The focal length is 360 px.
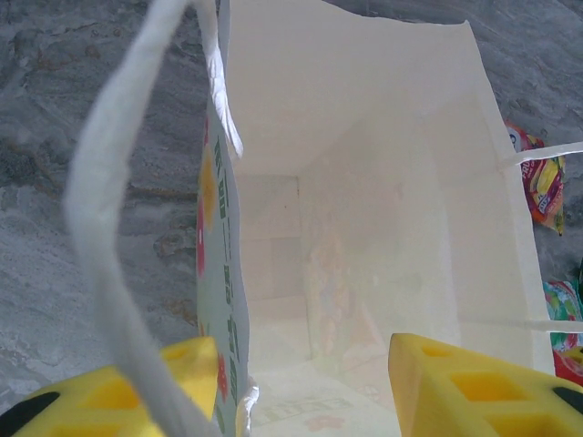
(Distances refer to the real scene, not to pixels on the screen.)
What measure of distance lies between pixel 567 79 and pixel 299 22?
0.658m

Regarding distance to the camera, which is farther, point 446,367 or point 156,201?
point 156,201

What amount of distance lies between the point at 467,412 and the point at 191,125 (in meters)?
0.381

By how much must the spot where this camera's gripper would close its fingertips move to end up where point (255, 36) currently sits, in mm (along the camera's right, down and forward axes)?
(-20, -118, 68)

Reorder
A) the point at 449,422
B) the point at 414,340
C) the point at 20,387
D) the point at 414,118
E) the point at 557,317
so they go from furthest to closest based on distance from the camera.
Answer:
the point at 557,317, the point at 20,387, the point at 414,118, the point at 414,340, the point at 449,422

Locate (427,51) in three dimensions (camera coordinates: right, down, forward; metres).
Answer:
(0.068, -0.086, 0.182)

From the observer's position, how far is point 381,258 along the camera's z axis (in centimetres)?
28.2

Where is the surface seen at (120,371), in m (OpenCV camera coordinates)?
(-0.035, 0.031, 0.071)

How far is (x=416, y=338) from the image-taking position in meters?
0.084

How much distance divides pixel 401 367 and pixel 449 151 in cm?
15.2

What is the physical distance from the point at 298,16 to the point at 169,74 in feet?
0.923

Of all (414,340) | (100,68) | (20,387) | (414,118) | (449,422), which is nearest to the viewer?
(449,422)

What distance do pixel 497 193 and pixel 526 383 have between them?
131 millimetres

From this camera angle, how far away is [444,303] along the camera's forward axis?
218 millimetres

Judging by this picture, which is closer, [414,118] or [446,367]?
[446,367]

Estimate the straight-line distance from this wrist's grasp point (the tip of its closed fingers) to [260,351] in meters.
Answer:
0.294

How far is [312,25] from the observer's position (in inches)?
6.26

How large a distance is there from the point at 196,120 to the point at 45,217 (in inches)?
6.81

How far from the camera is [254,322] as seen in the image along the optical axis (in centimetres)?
36.9

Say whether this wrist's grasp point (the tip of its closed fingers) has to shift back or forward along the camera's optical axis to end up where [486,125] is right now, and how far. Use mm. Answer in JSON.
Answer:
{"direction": "forward", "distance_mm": 79}

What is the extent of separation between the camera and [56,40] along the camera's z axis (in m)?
0.356

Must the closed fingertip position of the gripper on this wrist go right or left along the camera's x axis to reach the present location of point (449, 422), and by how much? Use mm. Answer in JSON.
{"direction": "right", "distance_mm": 24}

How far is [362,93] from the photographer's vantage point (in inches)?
8.81

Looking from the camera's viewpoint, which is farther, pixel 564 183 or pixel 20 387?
pixel 564 183

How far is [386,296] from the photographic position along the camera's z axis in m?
0.278

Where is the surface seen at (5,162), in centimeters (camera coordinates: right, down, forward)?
(-26.6, -5.2, 32.4)

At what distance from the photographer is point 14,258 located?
0.313 m
